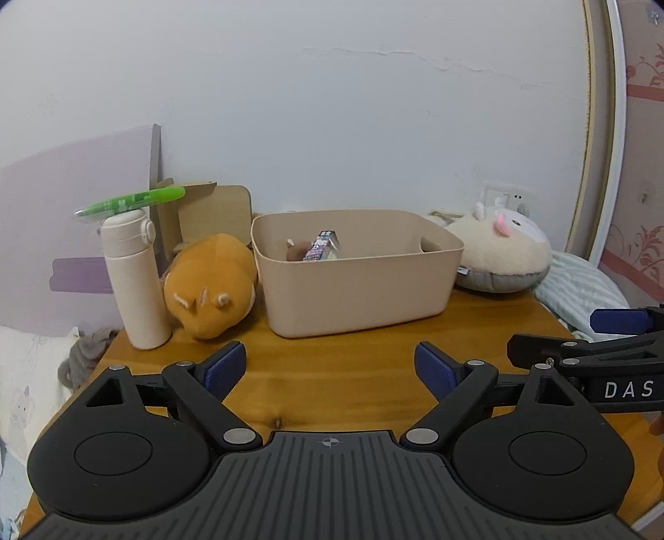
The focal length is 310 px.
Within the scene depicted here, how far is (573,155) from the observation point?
26.40 inches

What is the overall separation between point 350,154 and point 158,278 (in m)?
0.482

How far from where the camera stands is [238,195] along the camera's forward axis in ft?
1.974

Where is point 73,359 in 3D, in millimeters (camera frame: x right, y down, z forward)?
(-634, 218, 541)

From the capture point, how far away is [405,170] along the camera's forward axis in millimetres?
677

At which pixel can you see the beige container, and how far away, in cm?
(357,287), 37.3 cm

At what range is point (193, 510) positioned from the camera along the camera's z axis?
37 millimetres

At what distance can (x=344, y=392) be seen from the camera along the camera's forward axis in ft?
1.057

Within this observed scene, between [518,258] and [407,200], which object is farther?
[407,200]

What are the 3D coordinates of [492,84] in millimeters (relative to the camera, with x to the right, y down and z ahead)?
(400, -461, 585)

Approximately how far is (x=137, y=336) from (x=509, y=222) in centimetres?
63.5

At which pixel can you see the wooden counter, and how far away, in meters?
(332, 382), 0.335 meters

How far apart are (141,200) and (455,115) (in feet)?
2.192

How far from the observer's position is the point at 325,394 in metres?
0.318

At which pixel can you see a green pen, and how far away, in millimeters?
(131, 202), 290 millimeters

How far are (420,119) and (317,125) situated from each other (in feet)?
0.771

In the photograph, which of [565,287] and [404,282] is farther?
[565,287]

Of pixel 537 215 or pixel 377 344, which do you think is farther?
pixel 537 215

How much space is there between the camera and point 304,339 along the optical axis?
15.80 inches

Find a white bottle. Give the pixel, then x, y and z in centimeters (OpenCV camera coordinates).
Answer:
(133, 278), at (-23.0, 0.9, 30.8)

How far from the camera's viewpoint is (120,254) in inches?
11.42

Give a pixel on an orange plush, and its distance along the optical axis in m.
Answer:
[210,285], 0.349 m

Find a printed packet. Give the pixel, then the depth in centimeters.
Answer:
(323, 246), 44.8 centimeters
